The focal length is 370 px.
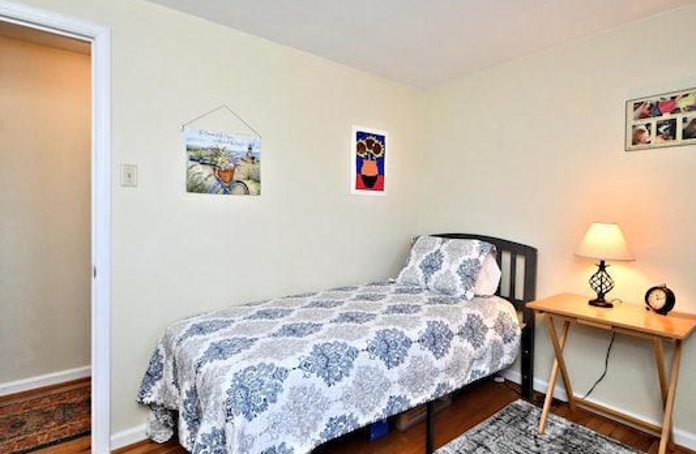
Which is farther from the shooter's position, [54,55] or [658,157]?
[54,55]

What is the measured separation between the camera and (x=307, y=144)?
8.89 feet

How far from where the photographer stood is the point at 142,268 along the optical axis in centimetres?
211

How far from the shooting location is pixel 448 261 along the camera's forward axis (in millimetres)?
2651

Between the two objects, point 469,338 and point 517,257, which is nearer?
point 469,338

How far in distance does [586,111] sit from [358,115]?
63.1 inches

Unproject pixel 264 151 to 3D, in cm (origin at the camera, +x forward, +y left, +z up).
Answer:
(251, 55, 50)

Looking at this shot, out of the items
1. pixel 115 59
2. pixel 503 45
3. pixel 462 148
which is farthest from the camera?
pixel 462 148

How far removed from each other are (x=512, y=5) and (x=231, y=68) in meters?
1.66

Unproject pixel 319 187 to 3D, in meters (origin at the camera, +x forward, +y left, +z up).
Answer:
(2.79, 0.21, 0.30)

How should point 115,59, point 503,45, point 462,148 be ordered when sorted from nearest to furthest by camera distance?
point 115,59 → point 503,45 → point 462,148

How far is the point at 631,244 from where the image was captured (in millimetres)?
2164

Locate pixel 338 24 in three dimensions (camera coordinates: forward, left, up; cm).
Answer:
(224, 5, 122)

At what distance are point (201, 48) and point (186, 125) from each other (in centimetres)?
47

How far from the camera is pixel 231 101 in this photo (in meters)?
2.35

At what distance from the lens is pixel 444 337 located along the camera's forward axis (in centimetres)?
203

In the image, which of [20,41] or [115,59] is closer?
[115,59]

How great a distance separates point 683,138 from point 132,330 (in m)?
3.18

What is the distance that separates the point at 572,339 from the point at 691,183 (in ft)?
3.84

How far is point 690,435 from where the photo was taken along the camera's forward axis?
6.34ft

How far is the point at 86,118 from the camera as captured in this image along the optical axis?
2.85 meters

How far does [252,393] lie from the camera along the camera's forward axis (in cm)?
140

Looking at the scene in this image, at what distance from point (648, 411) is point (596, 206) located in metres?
1.23
